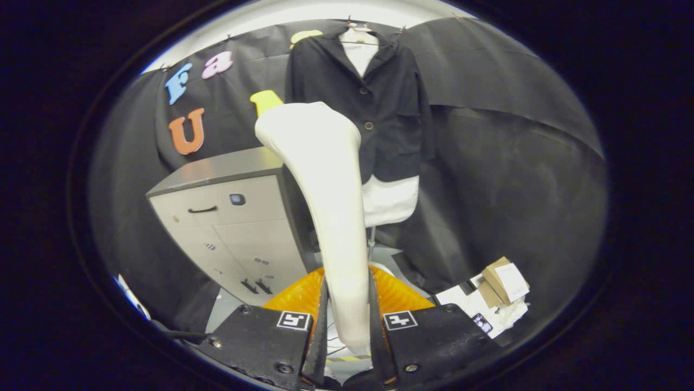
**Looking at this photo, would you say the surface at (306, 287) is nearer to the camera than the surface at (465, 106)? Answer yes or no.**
Yes.

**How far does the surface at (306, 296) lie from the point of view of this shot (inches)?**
Approximately 3.5 inches.

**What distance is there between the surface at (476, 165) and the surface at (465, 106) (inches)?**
They're about 7.3 inches apart.

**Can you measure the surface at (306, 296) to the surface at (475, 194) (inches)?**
About 19.5 inches, straight-line.

